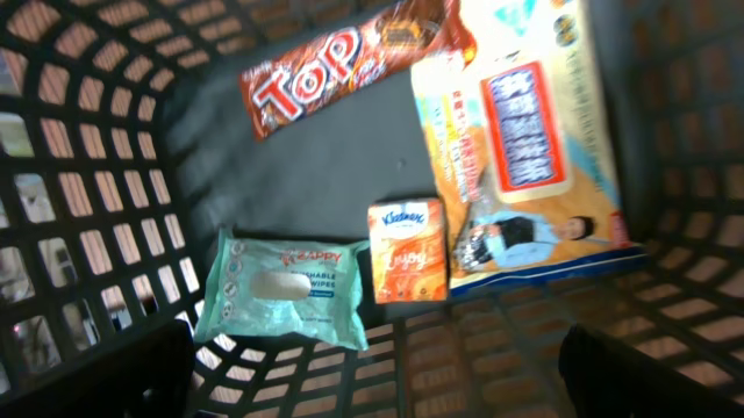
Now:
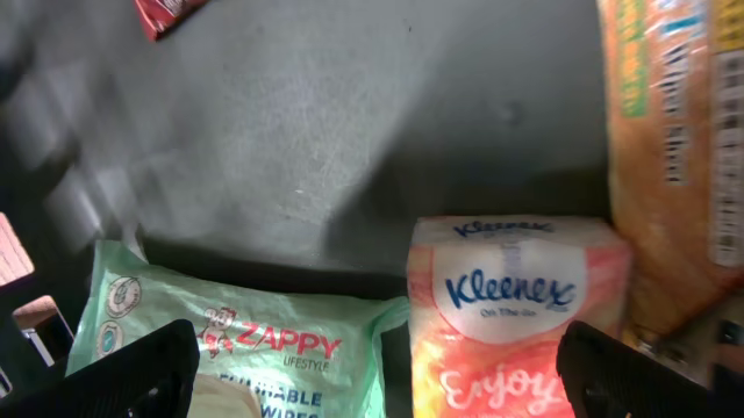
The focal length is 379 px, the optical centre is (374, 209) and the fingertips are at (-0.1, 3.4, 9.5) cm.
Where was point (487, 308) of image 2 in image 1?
[396, 225]
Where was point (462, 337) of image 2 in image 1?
[389, 238]
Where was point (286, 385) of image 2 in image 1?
[320, 272]
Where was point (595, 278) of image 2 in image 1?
[431, 212]
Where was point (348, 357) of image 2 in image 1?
[345, 261]
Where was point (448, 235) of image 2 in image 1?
[381, 204]
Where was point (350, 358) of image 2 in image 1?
[346, 261]
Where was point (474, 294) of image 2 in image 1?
[391, 220]
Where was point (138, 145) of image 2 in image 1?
[242, 186]
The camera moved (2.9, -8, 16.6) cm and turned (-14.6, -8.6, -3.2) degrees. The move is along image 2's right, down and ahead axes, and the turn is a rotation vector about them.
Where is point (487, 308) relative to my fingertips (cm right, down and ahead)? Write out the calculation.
Match in image 1: (396, 225)
Lens distortion: small
With the camera's turn undone = (396, 225) rotated by (14.6, 8.6, 3.2) degrees = (457, 129)
Disparity in y = 129 - 308 = -179 px
Pixels from centre = 129 - 209 = -80 px
Depth = (focal length × move down - pixels from centre × move ahead) / disparity = (379 × (-8) - (-80) × 16.6) / (-179) = (-3032 - (-1328)) / (-179) = -1704 / (-179) = 9.5 cm
Right of the camera = (x - centre x) × depth / focal length = (487 - 374) × 9.5 / 379 = 2.8 cm
Down from the camera = (y - centre y) × depth / focal length = (308 - 209) × 9.5 / 379 = 2.5 cm
From the fingertips = (right, down, depth) - fingertips = (2.8, 2.5, 9.5) - (-0.1, 3.4, 9.5) = (2.9, -0.9, 0.0) cm
Between the fingers? maybe
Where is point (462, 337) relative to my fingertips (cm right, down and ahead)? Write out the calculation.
Match in image 1: (389, 238)
Lens distortion: small
With the camera's turn undone = (389, 238) rotated by (14.6, 8.6, 3.2) degrees = (449, 143)
Disparity in y = 143 - 337 = -194 px
Pixels from centre = 143 - 209 = -66 px
Depth = (focal length × move down - pixels from centre × move ahead) / disparity = (379 × (-8) - (-66) × 16.6) / (-194) = (-3032 - (-1095.6)) / (-194) = -1936.4 / (-194) = 10.0 cm
Right of the camera = (x - centre x) × depth / focal length = (462 - 374) × 10.0 / 379 = 2.3 cm
Down from the camera = (y - centre y) × depth / focal length = (337 - 209) × 10.0 / 379 = 3.4 cm
From the fingertips = (right, down, depth) - fingertips = (2.3, 3.4, 10.0) - (-0.1, 3.4, 9.5) = (2.4, 0.0, 0.5) cm
Between the fingers? maybe
